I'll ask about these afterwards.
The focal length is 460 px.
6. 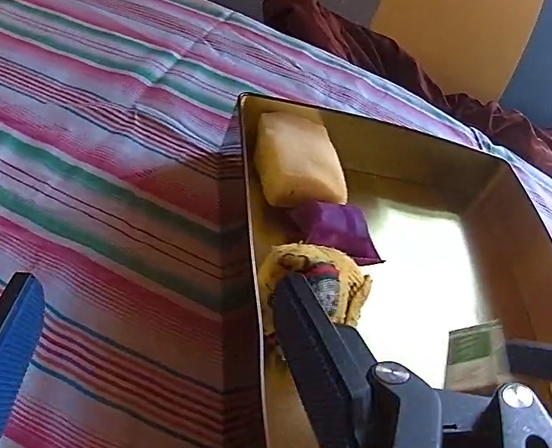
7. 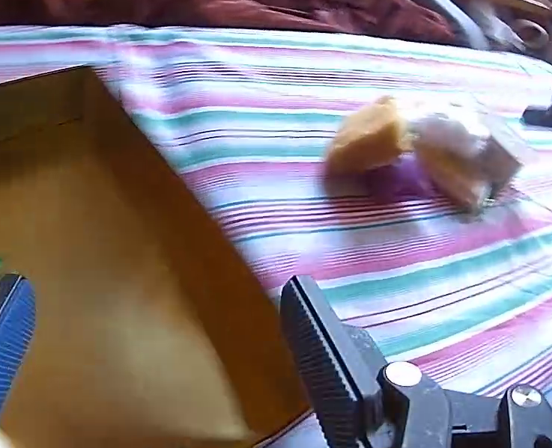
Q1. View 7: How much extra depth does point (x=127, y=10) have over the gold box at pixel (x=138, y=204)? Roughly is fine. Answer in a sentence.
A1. Point (x=127, y=10) is 159 mm farther back.

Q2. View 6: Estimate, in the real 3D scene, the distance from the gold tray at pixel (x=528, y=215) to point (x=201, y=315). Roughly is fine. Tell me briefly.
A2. Estimated: 291 mm.

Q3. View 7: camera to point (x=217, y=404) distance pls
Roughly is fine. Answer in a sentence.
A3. The depth is 234 mm.

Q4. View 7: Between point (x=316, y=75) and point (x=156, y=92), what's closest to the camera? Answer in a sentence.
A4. Point (x=156, y=92) is the nearer one.

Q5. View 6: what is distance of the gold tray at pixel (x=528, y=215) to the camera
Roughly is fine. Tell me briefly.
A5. Estimated at 362 mm.

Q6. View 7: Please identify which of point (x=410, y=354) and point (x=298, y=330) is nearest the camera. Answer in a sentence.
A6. Point (x=298, y=330) is the nearer one.

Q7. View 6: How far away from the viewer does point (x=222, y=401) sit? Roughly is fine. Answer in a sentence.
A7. Point (x=222, y=401) sits about 221 mm away.

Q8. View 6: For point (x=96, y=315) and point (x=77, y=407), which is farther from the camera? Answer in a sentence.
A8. That's point (x=96, y=315).

